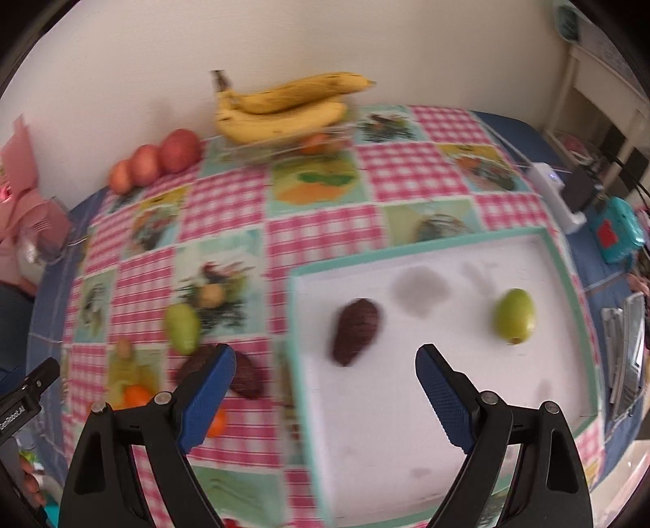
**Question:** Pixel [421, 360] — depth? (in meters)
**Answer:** 0.101

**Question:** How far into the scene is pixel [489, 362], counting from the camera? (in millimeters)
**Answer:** 181

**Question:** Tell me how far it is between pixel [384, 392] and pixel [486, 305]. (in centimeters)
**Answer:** 12.8

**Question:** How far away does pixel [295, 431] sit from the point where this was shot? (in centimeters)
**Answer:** 18.3

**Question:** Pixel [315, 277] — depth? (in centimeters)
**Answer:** 22.6

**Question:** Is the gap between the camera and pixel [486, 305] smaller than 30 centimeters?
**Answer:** yes

